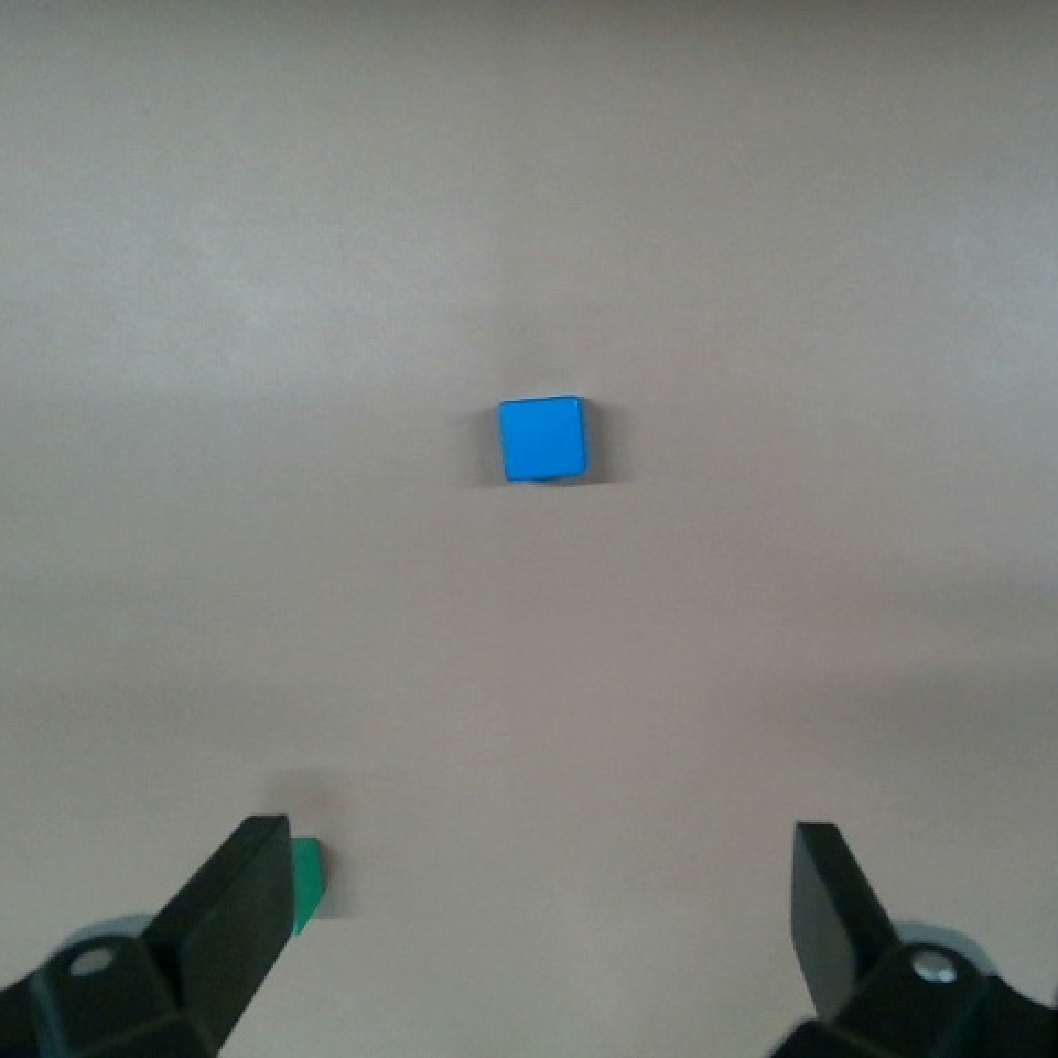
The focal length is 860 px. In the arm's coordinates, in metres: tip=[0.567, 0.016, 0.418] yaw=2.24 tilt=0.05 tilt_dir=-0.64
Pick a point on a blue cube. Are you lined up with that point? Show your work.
Blue cube: at (541, 437)
Going straight down, the gripper lands at: (615, 540)
Gap right in the picture ≈ -0.044 m
Gap up in the picture ≈ 0.070 m
Picture right, in the arm's axes = (cos(yaw), sin(yaw)) = (cos(2.24), sin(2.24)) = (-0.620, 0.784)
Picture up, in the arm's axes = (-sin(yaw), cos(yaw)) = (-0.784, -0.620)
Move = gap right · picture right + gap up · picture up = -0.044 · (-0.620, 0.784) + 0.070 · (-0.784, -0.620) = (-0.028, -0.078) m
Target = tip + move = (0.567, 0.016) + (-0.028, -0.078) = (0.539, -0.062) m
Length of the move = √((-0.028)² + (-0.078)²) = 0.083 m
Lined up (within 0.02 m)? 0.083 ≥ 0.02, so no
